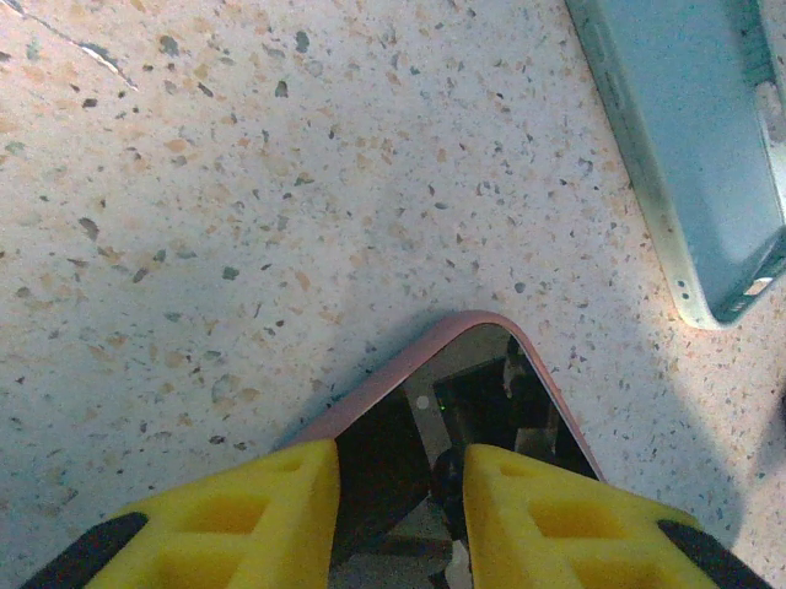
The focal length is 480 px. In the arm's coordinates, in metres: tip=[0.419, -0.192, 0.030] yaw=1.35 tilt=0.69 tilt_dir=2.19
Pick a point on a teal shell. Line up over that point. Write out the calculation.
Teal shell: at (688, 135)
Going straight down, the gripper lands at: (382, 458)
Error right in the image: about 0.113 m
Error up in the image: about 0.088 m
Image right, in the arm's axes = (cos(yaw), sin(yaw)) = (cos(1.35), sin(1.35)) = (0.219, 0.976)
Image up, in the arm's axes = (-sin(yaw), cos(yaw)) = (-0.976, 0.219)
Move = error right * image right + error up * image up = 0.113 * (0.219, 0.976) + 0.088 * (-0.976, 0.219) = (-0.061, 0.130) m
Goal = tip + move = (0.419, -0.192) + (-0.061, 0.130) = (0.358, -0.062) m
Distance to move = sqrt((-0.061)^2 + 0.130^2) = 0.144 m
Lined up before moving (within 0.02 m)? 0.144 >= 0.02, so no
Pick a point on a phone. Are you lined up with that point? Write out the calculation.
Phone: at (479, 376)
Going straight down, the gripper lands at: (382, 458)
Error right in the image: about 0.024 m
Error up in the image: about 0.016 m
Image right, in the arm's axes = (cos(yaw), sin(yaw)) = (cos(1.35), sin(1.35)) = (0.219, 0.976)
Image up, in the arm's axes = (-sin(yaw), cos(yaw)) = (-0.976, 0.219)
Move = error right * image right + error up * image up = 0.024 * (0.219, 0.976) + 0.016 * (-0.976, 0.219) = (-0.010, 0.027) m
Goal = tip + move = (0.419, -0.192) + (-0.010, 0.027) = (0.409, -0.165) m
Distance to move = sqrt((-0.010)^2 + 0.027^2) = 0.029 m
Lined up (within 0.02 m)? 0.029 >= 0.02, so no
